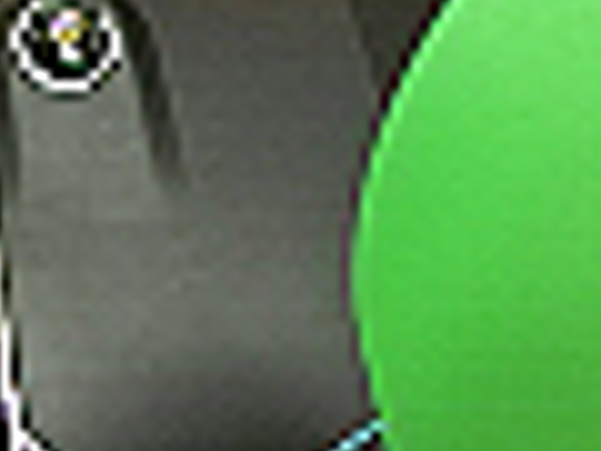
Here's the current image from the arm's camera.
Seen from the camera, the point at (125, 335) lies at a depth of 17.1in.
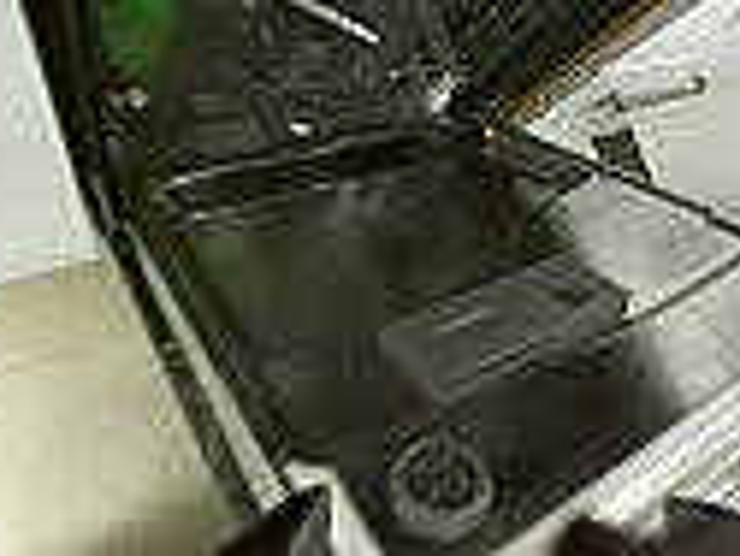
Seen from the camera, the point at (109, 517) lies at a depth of 30.9in.
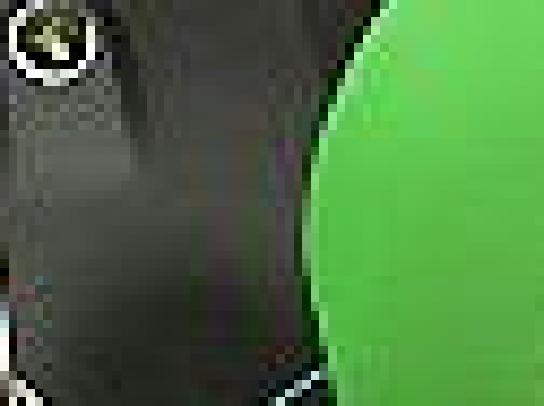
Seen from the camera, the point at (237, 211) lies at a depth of 18.5in.
